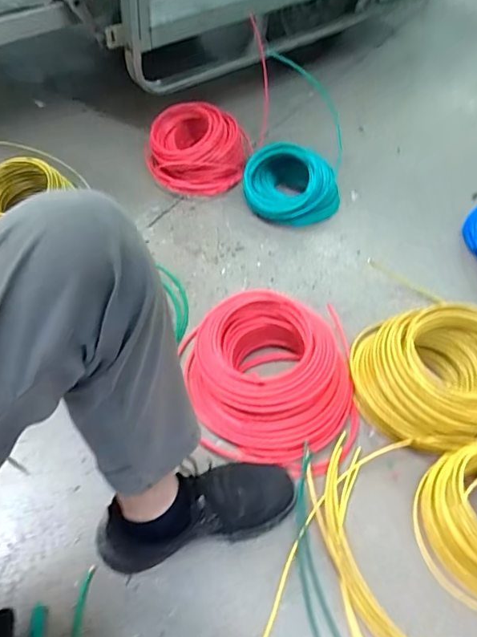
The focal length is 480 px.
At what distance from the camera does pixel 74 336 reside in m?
0.35

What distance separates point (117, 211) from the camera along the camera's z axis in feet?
1.17

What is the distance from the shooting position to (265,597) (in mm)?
641

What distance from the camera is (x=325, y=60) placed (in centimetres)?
152.4

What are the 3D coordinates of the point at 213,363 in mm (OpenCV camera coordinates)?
(-38, 69, 735)

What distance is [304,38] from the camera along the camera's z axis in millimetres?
1460

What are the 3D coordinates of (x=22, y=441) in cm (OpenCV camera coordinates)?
(-33.5, 19.1, 74.9)

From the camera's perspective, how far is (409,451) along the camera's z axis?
76.8 centimetres

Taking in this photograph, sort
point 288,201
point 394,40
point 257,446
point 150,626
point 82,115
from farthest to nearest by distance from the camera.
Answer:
point 394,40
point 82,115
point 288,201
point 257,446
point 150,626

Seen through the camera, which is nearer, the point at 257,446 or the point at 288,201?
the point at 257,446

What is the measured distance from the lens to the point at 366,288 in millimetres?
1027

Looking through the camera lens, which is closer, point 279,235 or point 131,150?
point 279,235

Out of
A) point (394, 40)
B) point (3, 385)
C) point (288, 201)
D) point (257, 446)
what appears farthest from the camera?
point (394, 40)

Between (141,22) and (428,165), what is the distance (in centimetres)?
74.5

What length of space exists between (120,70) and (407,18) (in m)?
1.14

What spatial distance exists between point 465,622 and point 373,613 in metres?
0.12

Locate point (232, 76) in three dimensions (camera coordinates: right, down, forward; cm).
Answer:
(-1.8, -66.4, 132.7)

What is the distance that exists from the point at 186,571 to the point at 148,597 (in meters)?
0.06

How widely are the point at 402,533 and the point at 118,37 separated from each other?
3.760ft

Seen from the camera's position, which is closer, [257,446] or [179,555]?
[179,555]

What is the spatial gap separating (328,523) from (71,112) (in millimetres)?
1228

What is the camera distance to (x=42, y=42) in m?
1.10

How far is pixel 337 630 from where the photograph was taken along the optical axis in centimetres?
63.0
